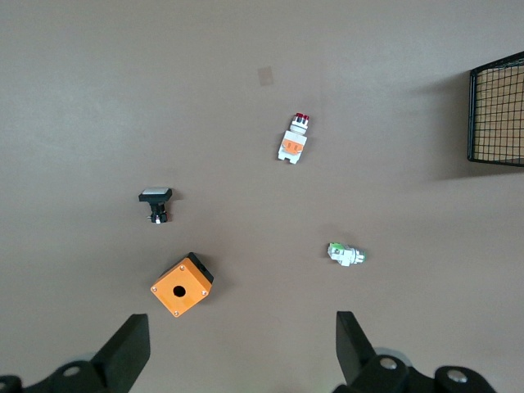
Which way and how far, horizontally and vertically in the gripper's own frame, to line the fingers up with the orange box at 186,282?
125 millimetres to the left, then 113 millimetres down
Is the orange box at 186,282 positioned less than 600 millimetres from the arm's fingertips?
yes
